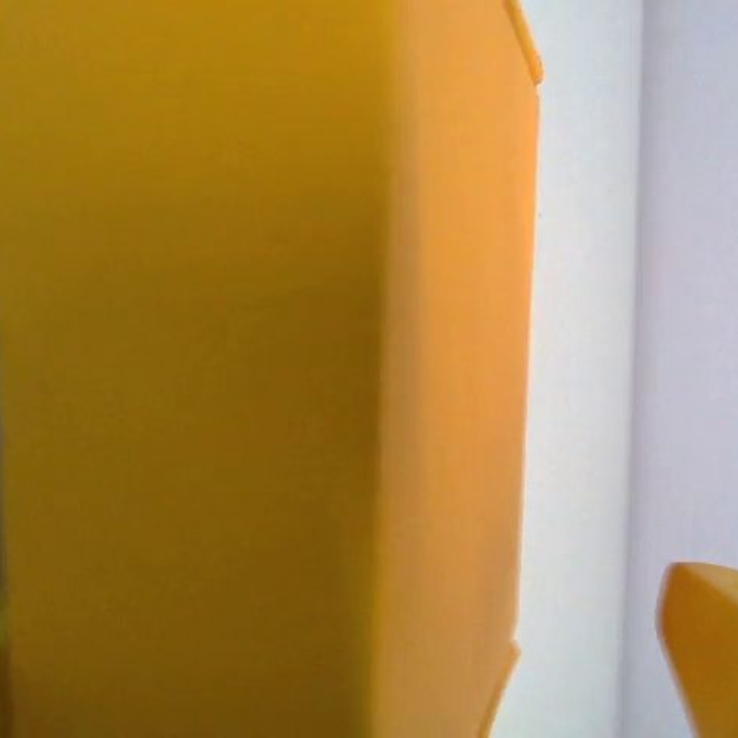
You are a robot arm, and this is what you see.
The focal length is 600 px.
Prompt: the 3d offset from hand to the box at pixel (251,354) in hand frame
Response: You'd move 1.4 cm to the left, 4.7 cm up and 1.3 cm back.

